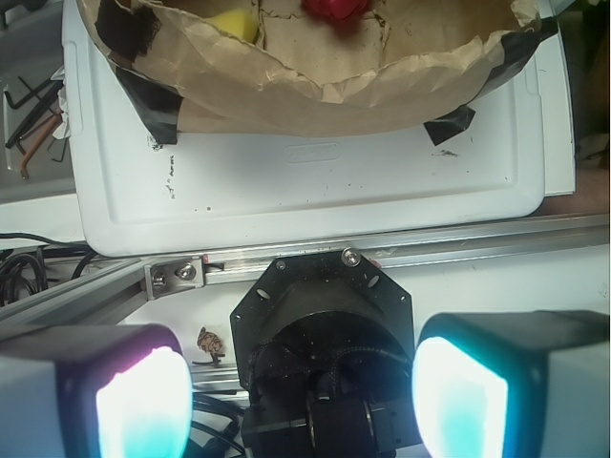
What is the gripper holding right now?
Nothing, the gripper is empty.

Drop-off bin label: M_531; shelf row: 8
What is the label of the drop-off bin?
M_531

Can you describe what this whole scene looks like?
A brown paper container with its edges held by black tape sits on a white plastic surface, with a red item and a yellow item inside it. Below it are metal rails and a black mechanical part, with two brightly glowing gripper fingers at the bottom corners. Some hex keys lie in a grey area at the left.

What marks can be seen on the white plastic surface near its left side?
There are small dark specks and smudges on it.

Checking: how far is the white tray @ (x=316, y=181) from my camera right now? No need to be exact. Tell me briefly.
The depth is 0.26 m.

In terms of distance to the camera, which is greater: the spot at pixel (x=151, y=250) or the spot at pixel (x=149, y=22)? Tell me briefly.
The spot at pixel (x=151, y=250) is more distant.

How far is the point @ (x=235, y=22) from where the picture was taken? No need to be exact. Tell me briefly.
It's roughly 0.21 m from the lens.

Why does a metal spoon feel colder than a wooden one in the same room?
Metal conducts heat away from your hand faster than wood does.

